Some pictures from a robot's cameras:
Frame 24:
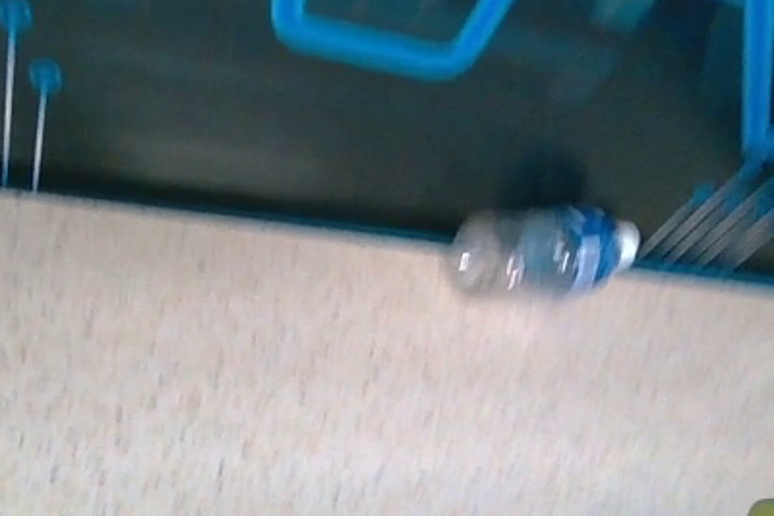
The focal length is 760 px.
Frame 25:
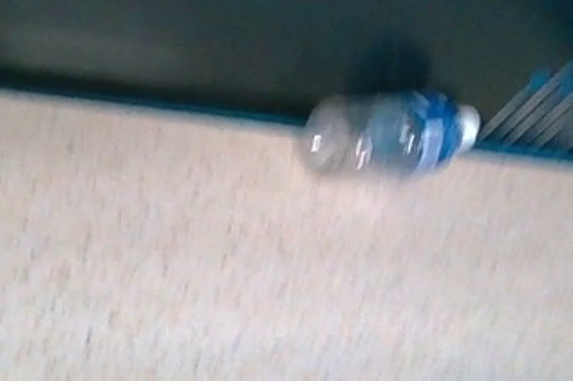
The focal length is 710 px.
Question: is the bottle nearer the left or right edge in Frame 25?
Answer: right

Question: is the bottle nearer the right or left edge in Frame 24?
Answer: right

